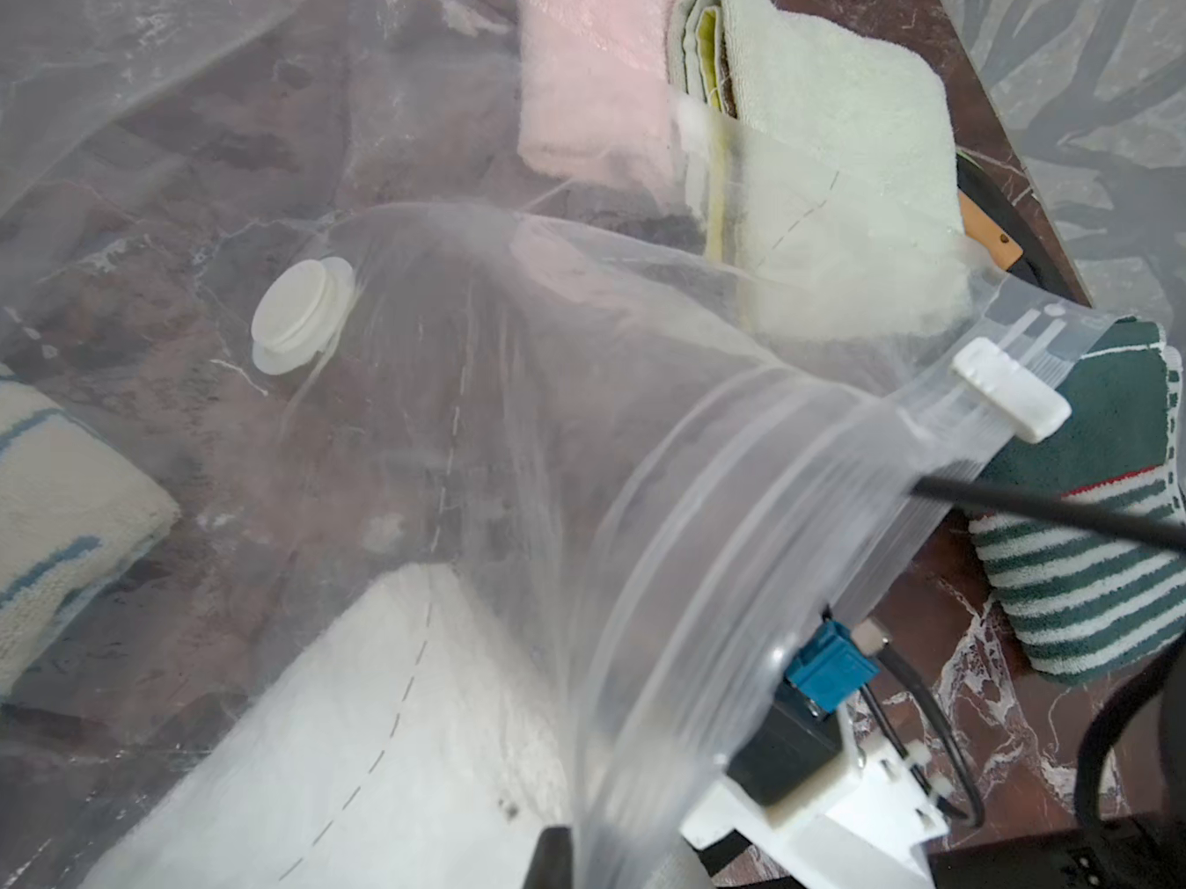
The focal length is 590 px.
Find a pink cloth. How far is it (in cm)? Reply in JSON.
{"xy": [595, 43], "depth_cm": 33.4}
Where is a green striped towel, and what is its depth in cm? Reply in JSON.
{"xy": [1099, 600], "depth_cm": 33.6}
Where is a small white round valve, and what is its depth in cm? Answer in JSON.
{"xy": [301, 314], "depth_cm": 27.0}
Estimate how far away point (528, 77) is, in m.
0.338
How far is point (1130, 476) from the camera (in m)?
0.362
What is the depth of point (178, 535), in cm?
23.8
